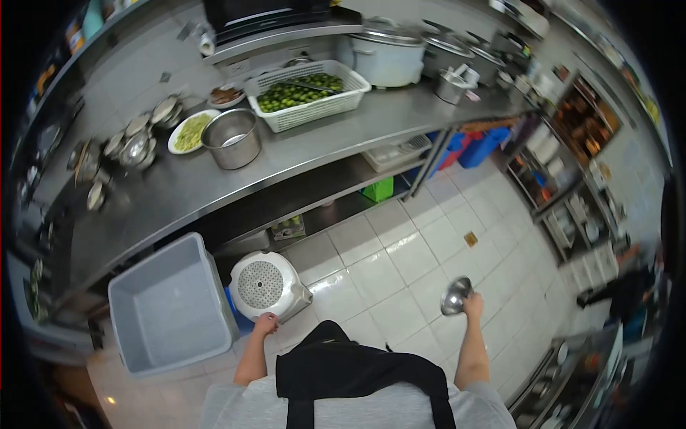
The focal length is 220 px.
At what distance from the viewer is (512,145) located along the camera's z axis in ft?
4.789

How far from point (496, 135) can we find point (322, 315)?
184.5 cm

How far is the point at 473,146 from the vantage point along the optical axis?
1.463 meters

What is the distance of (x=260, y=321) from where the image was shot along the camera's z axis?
1.827 feet

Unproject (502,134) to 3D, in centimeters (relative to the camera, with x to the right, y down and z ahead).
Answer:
(132.7, -73.8, 136.0)

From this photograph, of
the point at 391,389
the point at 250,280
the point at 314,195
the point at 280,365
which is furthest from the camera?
the point at 314,195

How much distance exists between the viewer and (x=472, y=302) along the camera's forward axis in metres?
0.530

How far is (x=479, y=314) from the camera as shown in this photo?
499mm

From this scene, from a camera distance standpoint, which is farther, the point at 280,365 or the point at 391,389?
the point at 280,365

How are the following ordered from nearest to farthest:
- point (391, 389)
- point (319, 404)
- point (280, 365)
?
point (319, 404)
point (391, 389)
point (280, 365)

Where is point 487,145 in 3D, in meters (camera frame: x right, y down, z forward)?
(1.188, -0.644, 1.447)

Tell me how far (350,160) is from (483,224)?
4.043 feet

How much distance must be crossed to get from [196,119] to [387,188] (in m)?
1.140

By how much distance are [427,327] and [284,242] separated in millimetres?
1037

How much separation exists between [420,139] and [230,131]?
0.978 metres

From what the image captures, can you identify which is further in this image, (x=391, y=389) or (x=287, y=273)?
(x=287, y=273)

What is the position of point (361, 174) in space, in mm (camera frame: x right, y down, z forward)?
(93, -243, 1087)

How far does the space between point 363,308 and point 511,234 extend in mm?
1392

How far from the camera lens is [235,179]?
2.100 ft

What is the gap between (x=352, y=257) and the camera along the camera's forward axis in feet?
4.606

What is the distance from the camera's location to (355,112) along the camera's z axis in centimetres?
82.0

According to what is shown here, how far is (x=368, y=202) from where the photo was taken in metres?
1.390

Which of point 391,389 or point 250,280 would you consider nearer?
point 391,389
